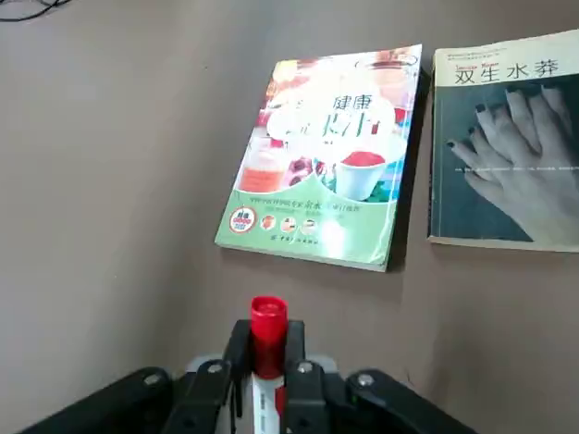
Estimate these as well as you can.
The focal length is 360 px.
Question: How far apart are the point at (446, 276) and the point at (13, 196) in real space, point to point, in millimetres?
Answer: 582

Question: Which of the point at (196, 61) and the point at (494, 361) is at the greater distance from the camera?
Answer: point at (196, 61)

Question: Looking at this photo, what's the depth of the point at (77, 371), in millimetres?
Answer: 362

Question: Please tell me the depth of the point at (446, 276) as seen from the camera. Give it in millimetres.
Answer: 289

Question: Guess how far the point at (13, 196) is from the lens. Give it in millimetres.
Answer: 519

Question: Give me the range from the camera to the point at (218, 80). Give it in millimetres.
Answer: 480

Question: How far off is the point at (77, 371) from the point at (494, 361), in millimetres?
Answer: 385

